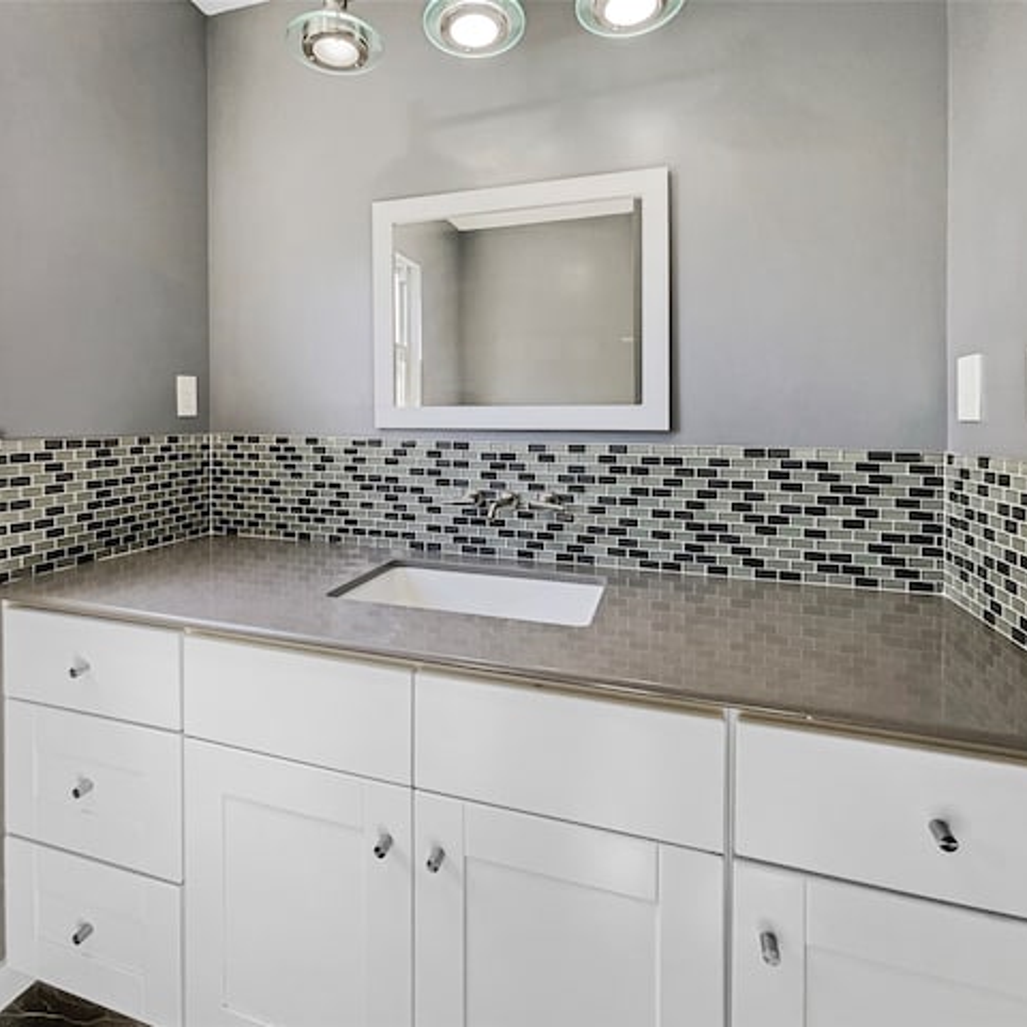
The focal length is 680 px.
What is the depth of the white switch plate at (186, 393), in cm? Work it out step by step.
Endpoints: (186, 374), (187, 417)
True span: about 12.1 cm
Span in pixels = sqrt((187 - 186)^2 + (417 - 374)^2) = 43 px
Depth = focal length * true span / span in pixels = 680 * 12.1 / 43 = 191.3 cm
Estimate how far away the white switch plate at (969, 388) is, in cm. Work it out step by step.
Endpoints: (969, 354), (969, 423)
True span: about 12.7 cm
Span in pixels = 423 - 354 = 69 px
Depth = focal length * true span / span in pixels = 680 * 12.7 / 69 = 125.2 cm
